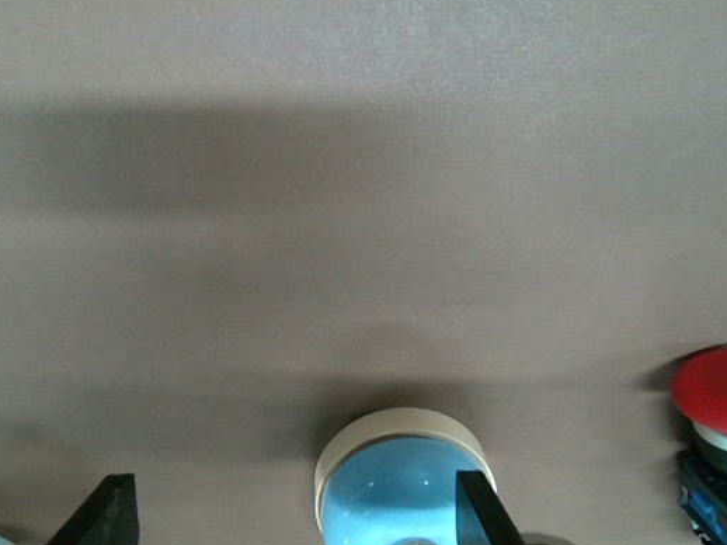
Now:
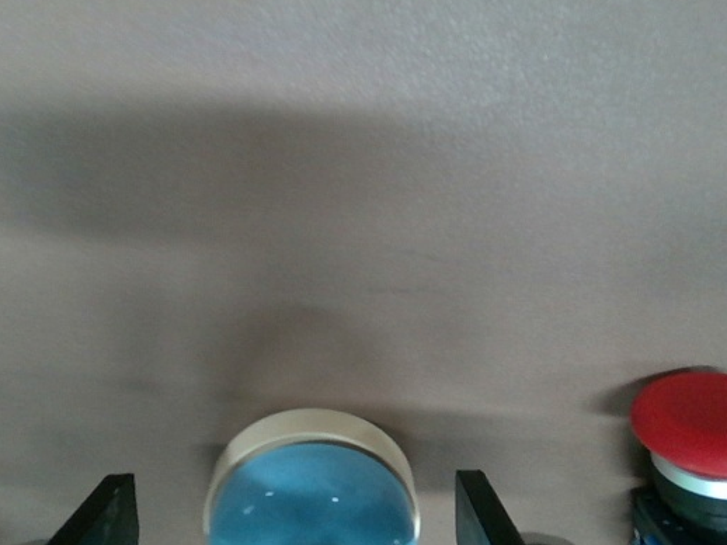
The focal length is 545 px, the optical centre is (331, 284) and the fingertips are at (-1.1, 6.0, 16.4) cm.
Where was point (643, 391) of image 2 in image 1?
[681, 368]
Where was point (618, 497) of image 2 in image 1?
[665, 460]
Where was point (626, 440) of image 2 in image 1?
[670, 411]
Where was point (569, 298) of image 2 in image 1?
[608, 293]
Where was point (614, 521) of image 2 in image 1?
[663, 481]
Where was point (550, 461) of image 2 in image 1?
[603, 433]
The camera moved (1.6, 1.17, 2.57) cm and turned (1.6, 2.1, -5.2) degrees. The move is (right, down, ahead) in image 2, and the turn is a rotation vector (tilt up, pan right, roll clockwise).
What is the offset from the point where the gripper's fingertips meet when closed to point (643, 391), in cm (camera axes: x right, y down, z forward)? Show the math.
Match in image 1: (681, 368)
Lens distortion: small
Corrected for the turn = (681, 368) rotated by (-1.6, -2.1, 5.2) degrees = (646, 412)
Shift in y = 412 - 391 = 21 px
Pixels from centre = 412 - 284 = 128 px
Depth = (focal length * move down - pixels from centre * move ahead) / shift = (545 * 1.17 - 128 * 2.57) / 21 = (637.65 - 328.96) / 21 = 308.69 / 21 = 14.7 cm
Right of the camera = (x - centre x) * depth / focal length = (643 - 331) * 14.7 / 545 = 8.4 cm
Down from the camera = (y - centre y) * depth / focal length = (391 - 284) * 14.7 / 545 = 2.9 cm
From the fingertips = (right, down, depth) - fingertips = (8.4, 2.9, 14.7) - (-1.1, 6.0, 16.4) = (9.5, -3.1, -1.7) cm
Would closing now pinch that exact spot? no
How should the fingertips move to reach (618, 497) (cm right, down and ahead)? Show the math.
Match in image 1: (665, 460)
Lens distortion: small
Corrected for the turn = (665, 460) rotated by (-1.6, -2.1, 5.2) degrees = (624, 502)
Shift in x = 624 - 618 = 6 px, too small to triangulate
Depth ≈ 16.4 cm
Right of the camera = (x - centre x) * depth / focal length = (618 - 331) * 16.4 / 545 = 8.6 cm
Down from the camera = (y - centre y) * depth / focal length = (497 - 284) * 16.4 / 545 = 6.4 cm
From the fingertips = (right, down, depth) - fingertips = (8.6, 6.4, 16.4) - (-1.1, 6.0, 16.4) = (9.7, 0.4, 0.0) cm
Would closing now pinch that exact spot? no
